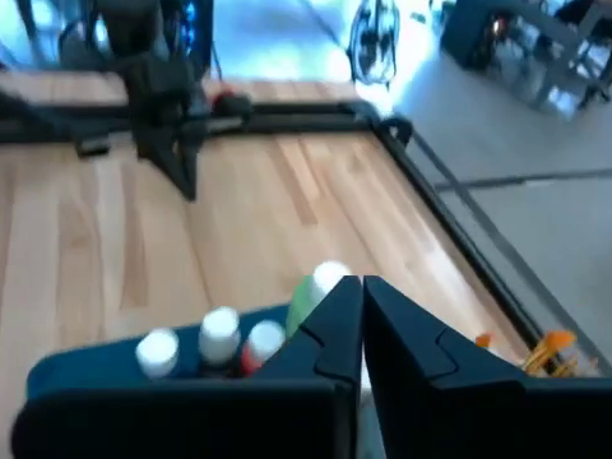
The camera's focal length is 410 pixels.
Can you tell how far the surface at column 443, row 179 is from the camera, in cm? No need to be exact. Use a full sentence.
In this image, the depth of the surface at column 443, row 179 is roughly 221 centimetres.
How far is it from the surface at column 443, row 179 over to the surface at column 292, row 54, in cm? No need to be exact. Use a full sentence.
The surface at column 443, row 179 and the surface at column 292, row 54 sit about 140 centimetres from each other.
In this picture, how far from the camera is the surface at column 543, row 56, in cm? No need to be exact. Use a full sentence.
The surface at column 543, row 56 lies at roughly 327 centimetres from the camera.
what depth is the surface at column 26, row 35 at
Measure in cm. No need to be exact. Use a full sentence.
The surface at column 26, row 35 lies at roughly 220 centimetres from the camera.
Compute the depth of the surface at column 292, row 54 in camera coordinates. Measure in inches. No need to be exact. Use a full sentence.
Measured from the camera, the surface at column 292, row 54 is 112 inches away.
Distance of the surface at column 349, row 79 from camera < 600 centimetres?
yes
